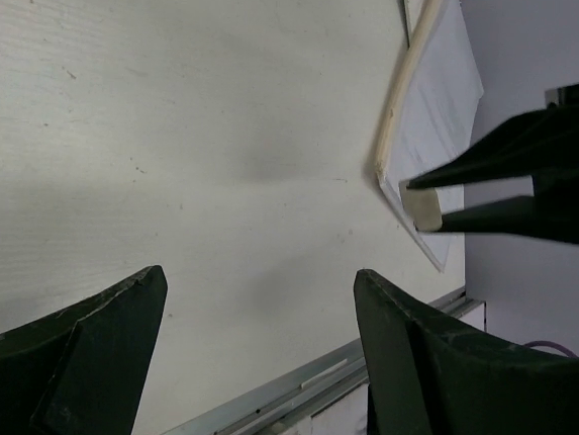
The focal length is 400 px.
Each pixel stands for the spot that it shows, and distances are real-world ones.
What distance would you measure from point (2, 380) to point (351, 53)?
38.9cm

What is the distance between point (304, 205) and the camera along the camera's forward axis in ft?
1.083

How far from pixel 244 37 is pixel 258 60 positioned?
1.8cm

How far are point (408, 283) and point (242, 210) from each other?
280 millimetres

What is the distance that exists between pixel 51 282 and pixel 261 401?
185mm

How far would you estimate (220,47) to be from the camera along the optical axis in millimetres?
265

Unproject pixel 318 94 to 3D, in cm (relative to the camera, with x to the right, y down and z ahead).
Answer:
(2.5, -10.6, 34.7)

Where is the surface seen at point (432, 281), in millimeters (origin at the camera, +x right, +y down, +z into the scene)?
(192, 86, 536)

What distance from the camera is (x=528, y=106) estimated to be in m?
0.636

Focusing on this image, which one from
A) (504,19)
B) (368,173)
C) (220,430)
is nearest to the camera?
(220,430)

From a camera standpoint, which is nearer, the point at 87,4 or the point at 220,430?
the point at 87,4

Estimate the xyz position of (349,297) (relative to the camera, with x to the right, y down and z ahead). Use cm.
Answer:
(5.7, 7.7, 38.0)

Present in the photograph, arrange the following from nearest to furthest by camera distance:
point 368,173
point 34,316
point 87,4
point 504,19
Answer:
point 34,316 < point 87,4 < point 368,173 < point 504,19

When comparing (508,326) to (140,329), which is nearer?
(140,329)

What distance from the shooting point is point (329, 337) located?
0.356m

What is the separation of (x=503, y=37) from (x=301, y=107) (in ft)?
1.645

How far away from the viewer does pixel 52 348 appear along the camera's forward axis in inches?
2.91

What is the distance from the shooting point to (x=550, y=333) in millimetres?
640

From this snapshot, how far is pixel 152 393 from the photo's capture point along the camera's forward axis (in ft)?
0.727

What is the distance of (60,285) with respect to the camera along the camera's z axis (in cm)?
18.6

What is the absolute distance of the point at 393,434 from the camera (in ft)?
0.324

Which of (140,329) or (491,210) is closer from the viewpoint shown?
(140,329)

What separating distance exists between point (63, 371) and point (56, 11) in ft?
0.600
